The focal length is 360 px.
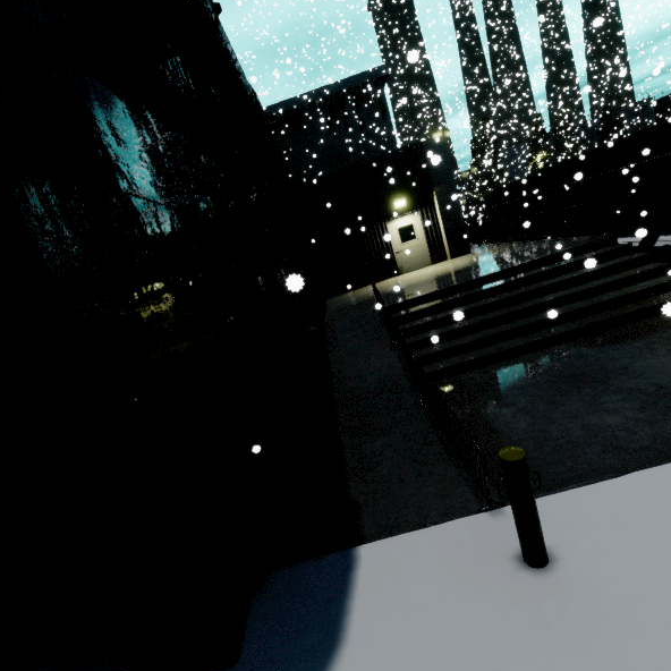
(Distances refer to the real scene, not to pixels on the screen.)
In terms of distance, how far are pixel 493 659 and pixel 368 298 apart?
1066cm

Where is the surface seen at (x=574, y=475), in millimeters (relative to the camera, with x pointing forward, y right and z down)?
(4357, 2844, 1670)

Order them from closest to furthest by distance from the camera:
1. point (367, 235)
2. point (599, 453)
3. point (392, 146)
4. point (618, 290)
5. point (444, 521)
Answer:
1. point (444, 521)
2. point (599, 453)
3. point (618, 290)
4. point (367, 235)
5. point (392, 146)

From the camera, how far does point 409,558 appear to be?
12.6ft

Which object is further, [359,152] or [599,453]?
[359,152]

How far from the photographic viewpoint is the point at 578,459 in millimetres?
4581

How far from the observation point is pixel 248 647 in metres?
3.41

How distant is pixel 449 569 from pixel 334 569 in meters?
1.24

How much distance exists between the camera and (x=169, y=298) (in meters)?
5.30

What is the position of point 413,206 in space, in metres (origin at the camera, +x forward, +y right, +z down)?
(16.01, 3.40, -5.62)

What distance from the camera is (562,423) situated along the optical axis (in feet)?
17.6

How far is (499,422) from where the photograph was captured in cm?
587

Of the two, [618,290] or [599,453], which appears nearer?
[599,453]

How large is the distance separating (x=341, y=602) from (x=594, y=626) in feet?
6.96

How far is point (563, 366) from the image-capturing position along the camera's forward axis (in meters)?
6.99

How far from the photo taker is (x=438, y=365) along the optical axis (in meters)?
8.31

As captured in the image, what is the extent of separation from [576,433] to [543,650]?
3093 mm

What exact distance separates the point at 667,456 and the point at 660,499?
86cm

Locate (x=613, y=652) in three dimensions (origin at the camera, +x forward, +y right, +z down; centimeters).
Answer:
(260, 199, 226)

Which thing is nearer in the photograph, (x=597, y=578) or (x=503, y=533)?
(x=597, y=578)

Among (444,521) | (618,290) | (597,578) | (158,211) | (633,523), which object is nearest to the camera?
(597,578)

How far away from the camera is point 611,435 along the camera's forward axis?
190 inches

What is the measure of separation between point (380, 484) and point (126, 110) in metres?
7.01
